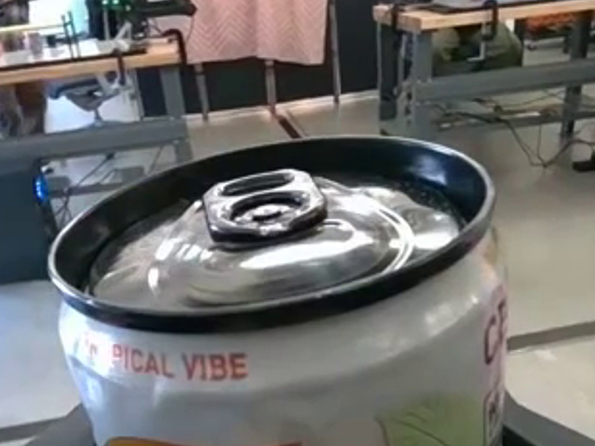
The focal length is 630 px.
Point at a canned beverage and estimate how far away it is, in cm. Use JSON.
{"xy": [287, 402], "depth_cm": 6.5}
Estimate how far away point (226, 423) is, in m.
0.07
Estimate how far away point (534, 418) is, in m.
0.09
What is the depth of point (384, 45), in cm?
343.4
